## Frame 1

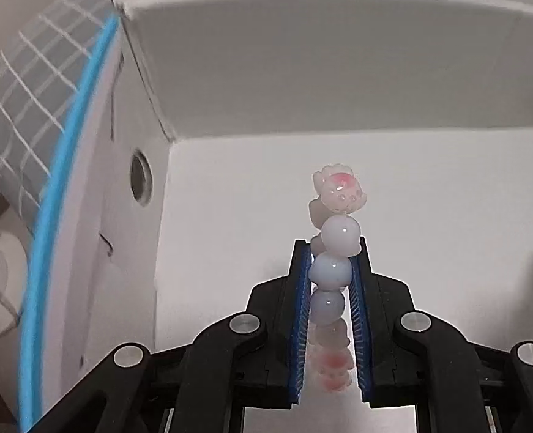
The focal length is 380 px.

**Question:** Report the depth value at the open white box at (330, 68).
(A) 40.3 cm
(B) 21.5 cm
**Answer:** (B)

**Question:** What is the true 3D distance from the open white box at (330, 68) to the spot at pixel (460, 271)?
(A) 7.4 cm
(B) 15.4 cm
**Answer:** (B)

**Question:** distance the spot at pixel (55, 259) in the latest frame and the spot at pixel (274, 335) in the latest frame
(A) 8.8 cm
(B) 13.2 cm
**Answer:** (A)

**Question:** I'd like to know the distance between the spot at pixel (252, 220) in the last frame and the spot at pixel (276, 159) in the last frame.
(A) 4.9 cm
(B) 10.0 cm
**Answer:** (A)

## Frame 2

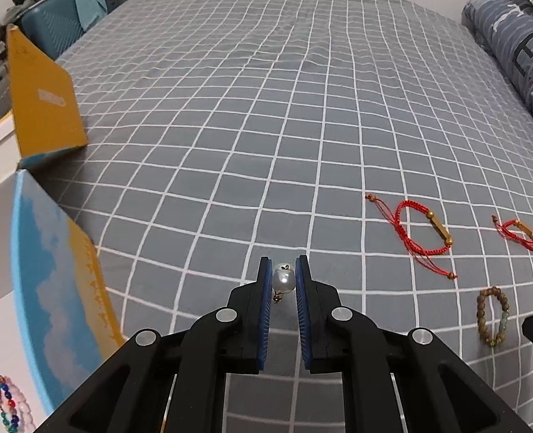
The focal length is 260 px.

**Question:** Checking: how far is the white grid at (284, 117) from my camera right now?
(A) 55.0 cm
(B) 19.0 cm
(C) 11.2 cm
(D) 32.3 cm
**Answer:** (D)

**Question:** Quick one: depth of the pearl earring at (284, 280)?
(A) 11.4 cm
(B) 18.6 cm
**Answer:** (A)

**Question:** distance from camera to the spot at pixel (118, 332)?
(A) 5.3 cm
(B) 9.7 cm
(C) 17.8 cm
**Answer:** (C)

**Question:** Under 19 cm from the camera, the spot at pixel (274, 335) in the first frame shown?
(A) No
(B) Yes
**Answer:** (B)

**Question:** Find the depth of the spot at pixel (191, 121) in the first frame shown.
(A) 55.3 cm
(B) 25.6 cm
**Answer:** (B)

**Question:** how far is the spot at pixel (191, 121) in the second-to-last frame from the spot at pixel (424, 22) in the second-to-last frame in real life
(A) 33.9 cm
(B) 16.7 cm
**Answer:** (B)

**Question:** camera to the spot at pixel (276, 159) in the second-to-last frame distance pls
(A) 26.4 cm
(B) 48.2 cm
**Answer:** (A)

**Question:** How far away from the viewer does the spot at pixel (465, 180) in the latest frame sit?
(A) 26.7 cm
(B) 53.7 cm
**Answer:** (A)

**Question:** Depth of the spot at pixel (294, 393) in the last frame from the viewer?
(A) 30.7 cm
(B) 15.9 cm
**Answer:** (B)

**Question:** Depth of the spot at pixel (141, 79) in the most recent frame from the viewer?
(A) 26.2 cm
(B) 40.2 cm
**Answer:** (B)

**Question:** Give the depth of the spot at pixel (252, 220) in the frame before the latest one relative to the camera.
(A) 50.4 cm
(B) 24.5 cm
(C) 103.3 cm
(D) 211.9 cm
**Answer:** (B)

